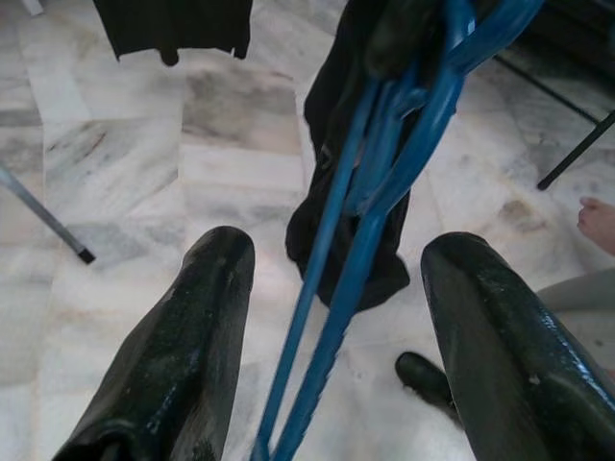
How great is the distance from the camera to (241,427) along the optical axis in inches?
26.88

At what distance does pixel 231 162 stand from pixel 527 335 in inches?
37.27

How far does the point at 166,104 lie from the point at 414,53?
40.75 inches

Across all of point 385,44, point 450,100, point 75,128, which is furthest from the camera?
point 75,128

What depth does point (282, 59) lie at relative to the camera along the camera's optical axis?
45.06 inches

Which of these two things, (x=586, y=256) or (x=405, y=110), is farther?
(x=586, y=256)

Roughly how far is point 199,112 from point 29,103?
1.432 feet

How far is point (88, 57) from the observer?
108.6cm

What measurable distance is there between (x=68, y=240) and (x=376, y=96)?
801 mm

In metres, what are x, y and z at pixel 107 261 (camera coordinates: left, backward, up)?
(0.438, -0.818, -0.061)

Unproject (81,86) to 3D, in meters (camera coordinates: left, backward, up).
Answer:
(0.626, -1.032, 0.393)

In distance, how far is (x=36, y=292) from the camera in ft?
2.541

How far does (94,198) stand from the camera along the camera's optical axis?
88.6 cm

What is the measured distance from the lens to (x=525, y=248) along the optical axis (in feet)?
3.056

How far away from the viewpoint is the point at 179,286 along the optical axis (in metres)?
0.072

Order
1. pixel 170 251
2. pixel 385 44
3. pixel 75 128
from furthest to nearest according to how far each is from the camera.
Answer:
pixel 75 128, pixel 170 251, pixel 385 44

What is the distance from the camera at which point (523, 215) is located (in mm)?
972

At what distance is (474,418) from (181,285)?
0.198 ft

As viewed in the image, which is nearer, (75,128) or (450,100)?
(450,100)

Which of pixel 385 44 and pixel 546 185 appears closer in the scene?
pixel 385 44

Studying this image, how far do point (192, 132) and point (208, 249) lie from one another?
3.233 ft

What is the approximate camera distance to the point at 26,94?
1005mm

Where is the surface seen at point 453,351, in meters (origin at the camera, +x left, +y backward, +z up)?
(-0.030, -0.085, -0.026)
